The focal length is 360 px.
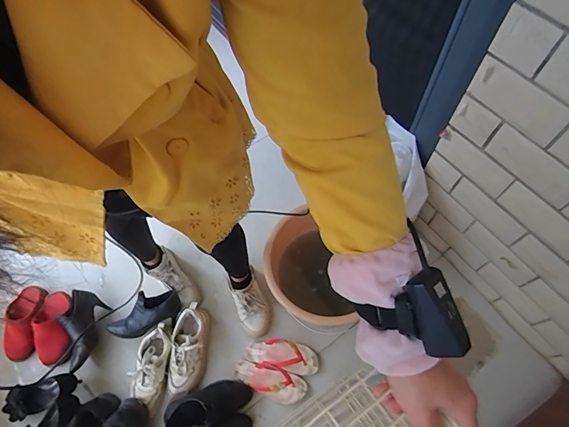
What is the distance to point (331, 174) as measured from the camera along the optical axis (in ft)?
0.98

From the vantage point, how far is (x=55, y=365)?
1125 mm

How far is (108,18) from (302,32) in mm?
105

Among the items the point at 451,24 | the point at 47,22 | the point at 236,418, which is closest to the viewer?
the point at 47,22

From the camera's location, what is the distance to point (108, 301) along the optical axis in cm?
128.8

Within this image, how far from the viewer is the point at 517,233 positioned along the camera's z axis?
96.4 cm

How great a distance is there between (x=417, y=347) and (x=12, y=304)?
1375 mm

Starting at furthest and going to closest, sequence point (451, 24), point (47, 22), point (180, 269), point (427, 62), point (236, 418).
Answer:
point (180, 269) > point (236, 418) > point (427, 62) > point (451, 24) > point (47, 22)

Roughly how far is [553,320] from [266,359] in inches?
33.41

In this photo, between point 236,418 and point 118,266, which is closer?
point 236,418

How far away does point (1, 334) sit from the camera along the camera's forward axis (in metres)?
1.20

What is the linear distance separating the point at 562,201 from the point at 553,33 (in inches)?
14.28

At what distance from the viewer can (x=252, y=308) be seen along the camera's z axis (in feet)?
3.87

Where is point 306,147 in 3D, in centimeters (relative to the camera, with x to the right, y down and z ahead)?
(1.7, -5.4, 29.1)

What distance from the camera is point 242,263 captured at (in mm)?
1098

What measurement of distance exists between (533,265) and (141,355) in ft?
3.79

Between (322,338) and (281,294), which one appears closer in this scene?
(281,294)

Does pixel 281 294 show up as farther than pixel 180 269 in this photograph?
No

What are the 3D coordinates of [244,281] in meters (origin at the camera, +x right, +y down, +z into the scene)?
(-0.129, 0.218, 1.159)

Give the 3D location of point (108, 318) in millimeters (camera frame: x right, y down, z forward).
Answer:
(-584, 349, 1193)

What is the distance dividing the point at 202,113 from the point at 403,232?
0.32m

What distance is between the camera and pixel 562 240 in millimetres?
855

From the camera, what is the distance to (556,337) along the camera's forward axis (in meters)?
1.06
